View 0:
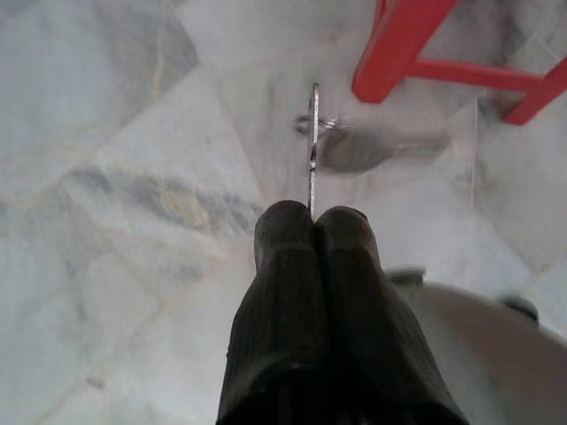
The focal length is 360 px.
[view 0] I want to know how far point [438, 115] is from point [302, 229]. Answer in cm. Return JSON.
{"estimate_cm": 66}
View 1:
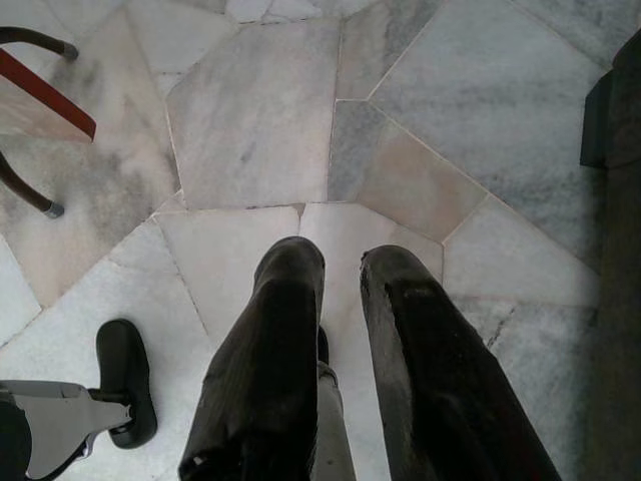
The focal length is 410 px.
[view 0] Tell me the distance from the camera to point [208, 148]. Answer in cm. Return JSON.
{"estimate_cm": 66}
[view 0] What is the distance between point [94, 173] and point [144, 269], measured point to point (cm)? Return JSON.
{"estimate_cm": 21}
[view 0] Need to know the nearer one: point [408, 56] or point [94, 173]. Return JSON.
{"estimate": "point [408, 56]"}
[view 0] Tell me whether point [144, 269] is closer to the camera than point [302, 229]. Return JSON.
{"estimate": false}
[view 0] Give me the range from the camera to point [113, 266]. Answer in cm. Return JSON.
{"estimate_cm": 65}
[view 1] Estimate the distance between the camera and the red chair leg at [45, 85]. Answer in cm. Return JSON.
{"estimate_cm": 34}
